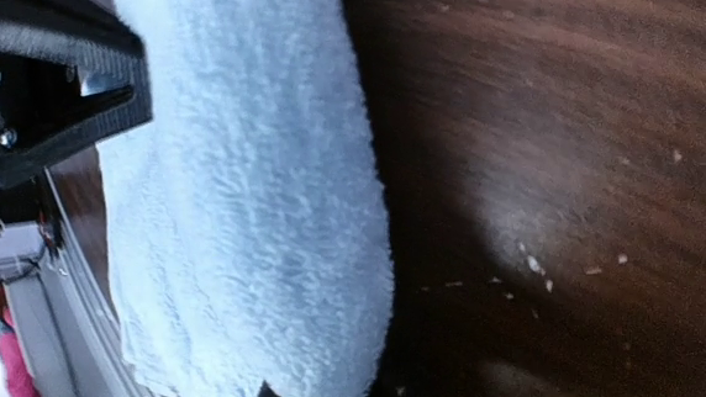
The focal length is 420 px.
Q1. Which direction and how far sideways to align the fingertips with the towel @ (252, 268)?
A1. left 1.3 centimeters

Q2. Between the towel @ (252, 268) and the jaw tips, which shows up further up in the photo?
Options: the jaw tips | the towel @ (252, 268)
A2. the towel @ (252, 268)

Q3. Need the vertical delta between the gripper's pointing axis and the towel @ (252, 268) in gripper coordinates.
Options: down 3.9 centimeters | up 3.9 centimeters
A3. up 3.9 centimeters

